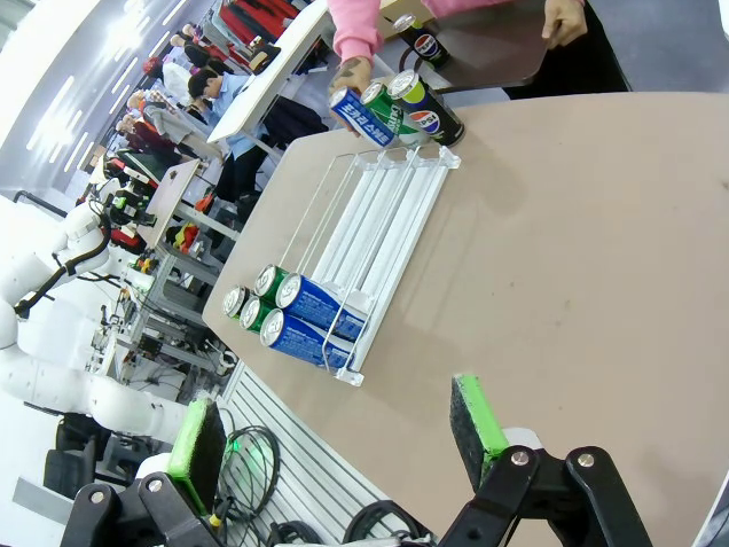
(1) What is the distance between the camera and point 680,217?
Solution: about 345 mm
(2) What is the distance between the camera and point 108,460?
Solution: about 2646 mm
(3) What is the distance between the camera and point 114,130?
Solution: about 4154 mm
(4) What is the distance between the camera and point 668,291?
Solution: about 330 mm
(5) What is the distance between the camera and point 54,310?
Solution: about 2144 mm
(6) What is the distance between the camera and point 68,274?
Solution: about 862 mm
